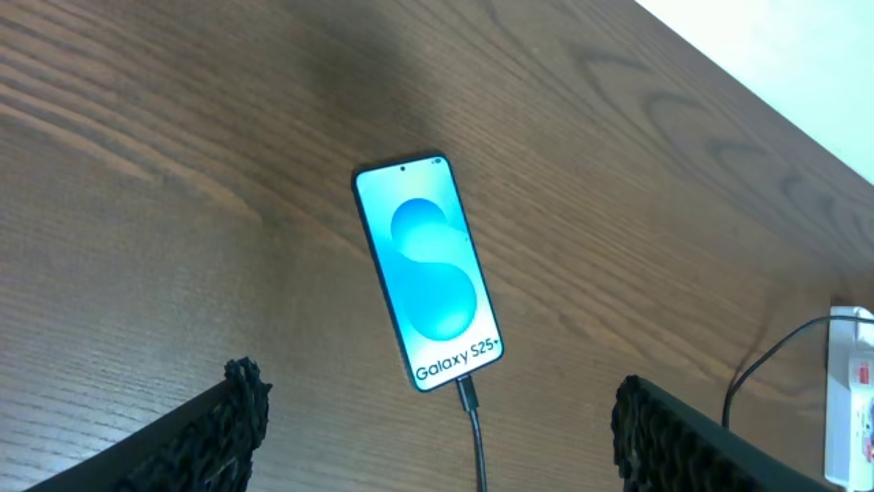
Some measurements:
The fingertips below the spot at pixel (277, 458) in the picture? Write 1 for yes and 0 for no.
0
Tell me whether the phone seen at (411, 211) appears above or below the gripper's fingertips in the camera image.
above
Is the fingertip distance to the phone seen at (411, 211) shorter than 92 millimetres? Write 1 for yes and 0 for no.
0
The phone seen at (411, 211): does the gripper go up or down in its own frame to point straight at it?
down
